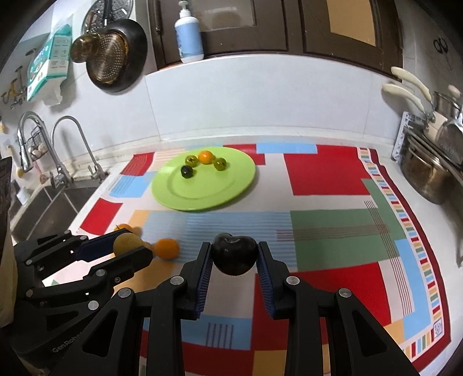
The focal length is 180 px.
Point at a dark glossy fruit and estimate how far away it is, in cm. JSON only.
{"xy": [233, 253], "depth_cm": 10.4}
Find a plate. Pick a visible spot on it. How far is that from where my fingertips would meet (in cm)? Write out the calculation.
Where the fingertips would meet: at (235, 248), depth ≈ 12.9 cm
Plate: at (209, 188), depth ≈ 34.2 cm
Ahead = object depth - fingertip depth = 34.2 - 12.9 = 21.3 cm
Right of the fingertips ≈ -4.8 cm
Down from the fingertips ≈ -5.6 cm
Distance = √(ahead² + right² + down²) = √(21.3² + (-4.8)² + (-5.6)²) = 22.5 cm
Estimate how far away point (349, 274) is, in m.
0.187
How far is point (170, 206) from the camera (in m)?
0.295
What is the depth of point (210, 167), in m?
0.400
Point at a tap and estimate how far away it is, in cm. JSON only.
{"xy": [98, 174], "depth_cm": 44.7}
